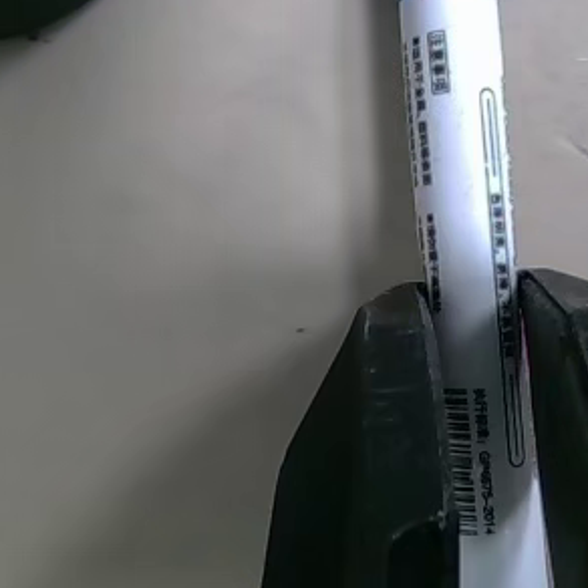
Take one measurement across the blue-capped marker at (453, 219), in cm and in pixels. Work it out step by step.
Real size ≈ 1.1 cm
Opposite edges: (419, 223), (509, 215)
Apparent size = sqrt((509 - 419)^2 + (223 - 215)^2) = 90 px
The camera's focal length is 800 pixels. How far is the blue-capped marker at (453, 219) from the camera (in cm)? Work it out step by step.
Depth = focal length * real size / apparent size = 800 * 1.1 / 90 = 9.8 cm
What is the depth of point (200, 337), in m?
0.109
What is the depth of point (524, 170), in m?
0.109
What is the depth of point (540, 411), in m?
0.088
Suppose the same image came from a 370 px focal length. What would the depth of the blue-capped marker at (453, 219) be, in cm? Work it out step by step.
Depth = focal length * real size / apparent size = 370 * 1.1 / 90 = 4.5 cm
